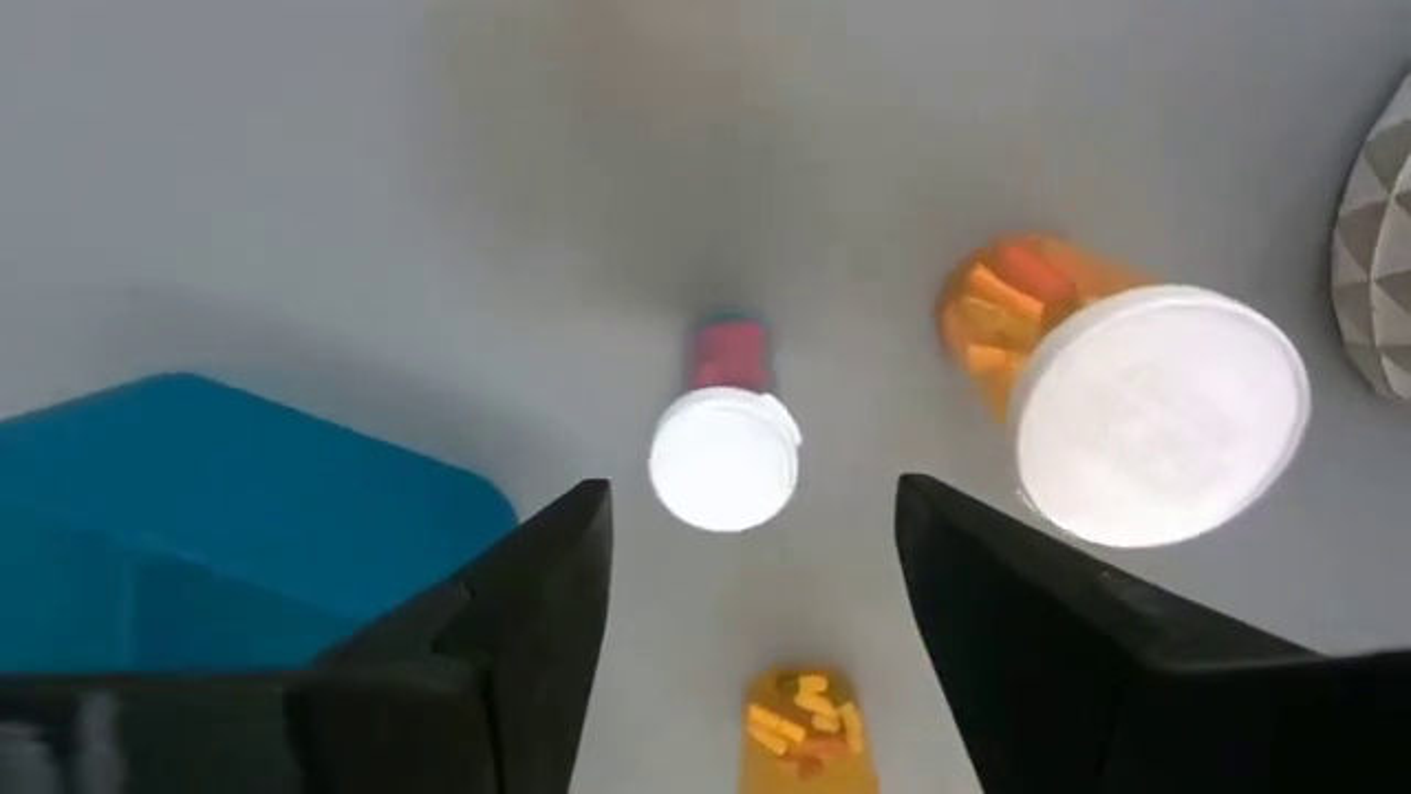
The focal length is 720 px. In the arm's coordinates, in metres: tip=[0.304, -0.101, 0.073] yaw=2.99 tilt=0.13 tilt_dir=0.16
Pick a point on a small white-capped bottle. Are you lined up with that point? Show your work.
Small white-capped bottle: at (724, 451)
Going straight down, the gripper lands at: (776, 451)
Offset right in the picture ≈ -0.009 m
Offset up in the picture ≈ 0.000 m
Picture right, in the arm's axes = (cos(yaw), sin(yaw)) = (cos(2.99), sin(2.99)) = (-0.989, 0.151)
Picture up, in the arm's axes = (-sin(yaw), cos(yaw)) = (-0.151, -0.989)
Move = offset right · picture right + offset up · picture up = -0.009 · (-0.989, 0.151) + 0.000 · (-0.151, -0.989) = (0.009, -0.001) m
Goal = tip + move = (0.304, -0.101) + (0.009, -0.001) = (0.313, -0.102) m
Length of the move = √(0.009² + (-0.001)²) = 0.009 m
Lined up (within 0.02 m)? 0.009 < 0.02, so yes
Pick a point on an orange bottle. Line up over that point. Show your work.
Orange bottle: at (1114, 398)
Going straight down, the gripper lands at: (776, 451)
Offset right in the picture ≈ 0.055 m
Offset up in the picture ≈ 0.013 m
Picture right, in the arm's axes = (cos(yaw), sin(yaw)) = (cos(2.99), sin(2.99)) = (-0.989, 0.151)
Picture up, in the arm's axes = (-sin(yaw), cos(yaw)) = (-0.151, -0.989)
Move = offset right · picture right + offset up · picture up = 0.055 · (-0.989, 0.151) + 0.013 · (-0.151, -0.989) = (-0.056, -0.005) m
Goal = tip + move = (0.304, -0.101) + (-0.056, -0.005) = (0.248, -0.106) m
Length of the move = √((-0.056)² + (-0.005)²) = 0.056 m
Already lined up (within 0.02 m)? 0.056 ≥ 0.02, so no
